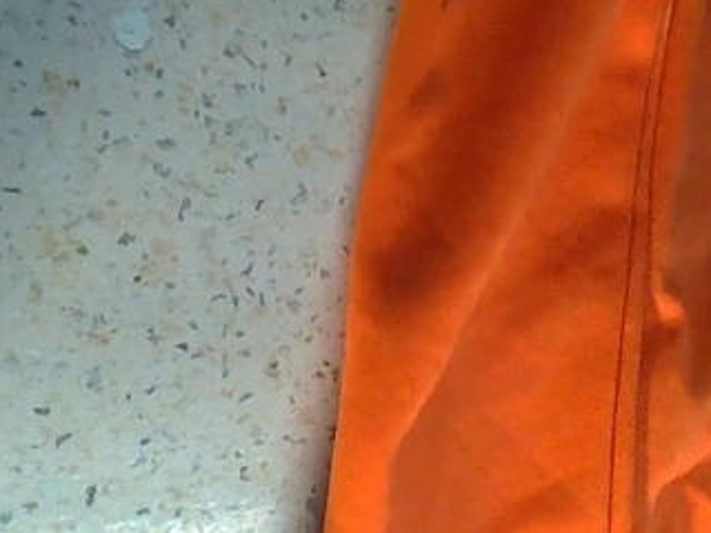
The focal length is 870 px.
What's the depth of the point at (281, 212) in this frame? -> 189 mm.
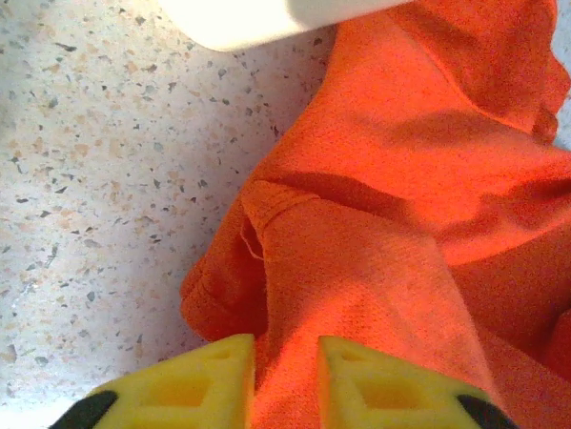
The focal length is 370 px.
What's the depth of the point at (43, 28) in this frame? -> 105 mm.
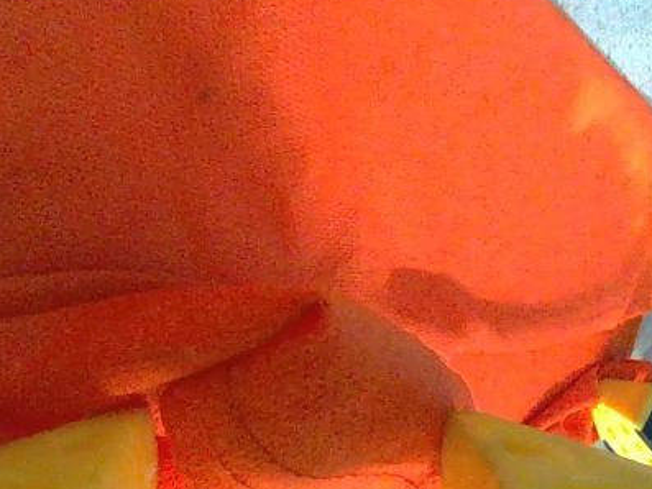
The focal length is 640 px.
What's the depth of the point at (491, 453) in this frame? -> 78 mm.
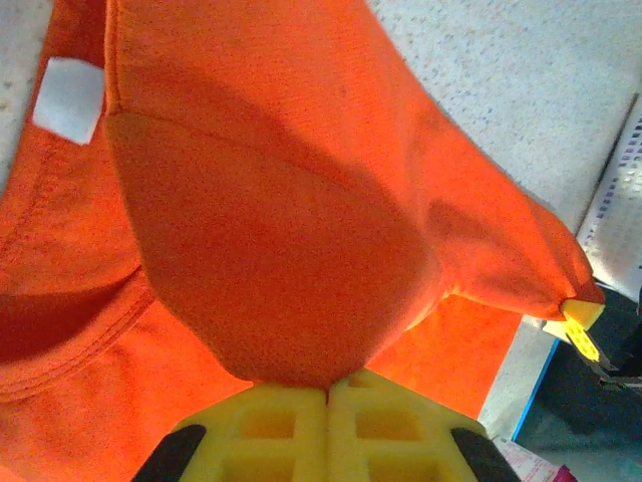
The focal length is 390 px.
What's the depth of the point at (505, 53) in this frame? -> 299 mm.
